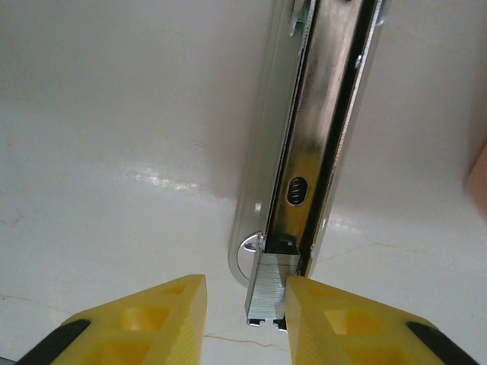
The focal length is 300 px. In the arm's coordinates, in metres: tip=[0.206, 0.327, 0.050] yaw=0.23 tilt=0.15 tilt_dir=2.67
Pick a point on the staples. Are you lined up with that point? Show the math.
Staples: at (268, 299)
Going straight down, the gripper lands at: (247, 281)
Gap right in the image ~ 0.007 m
Gap up in the image ~ -0.007 m
Image right, in the arm's axes = (cos(yaw), sin(yaw)) = (cos(0.23), sin(0.23)) = (0.974, 0.228)
Image up, in the arm's axes = (-sin(yaw), cos(yaw)) = (-0.228, 0.974)
Move = gap right * image right + gap up * image up = 0.007 * (0.974, 0.228) + (-0.007) * (-0.228, 0.974) = (0.008, -0.005) m
Target = tip + move = (0.206, 0.327) + (0.008, -0.005) = (0.214, 0.322) m
Distance to move = sqrt(0.008**2 + (-0.005)**2) = 0.009 m
Lined up (within 0.02 m)? 0.009 < 0.02, so yes
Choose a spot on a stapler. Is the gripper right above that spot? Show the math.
Stapler: at (323, 114)
Going straight down, the gripper lands at: (247, 281)
Gap right in the image ~ 0.019 m
Gap up in the image ~ 0.054 m
Image right, in the arm's axes = (cos(yaw), sin(yaw)) = (cos(0.23), sin(0.23)) = (0.974, 0.228)
Image up, in the arm's axes = (-sin(yaw), cos(yaw)) = (-0.228, 0.974)
Move = gap right * image right + gap up * image up = 0.019 * (0.974, 0.228) + 0.054 * (-0.228, 0.974) = (0.006, 0.057) m
Target = tip + move = (0.206, 0.327) + (0.006, 0.057) = (0.212, 0.384) m
Distance to move = sqrt(0.006**2 + 0.057**2) = 0.057 m
Lined up (within 0.02 m)? 0.057 >= 0.02, so no
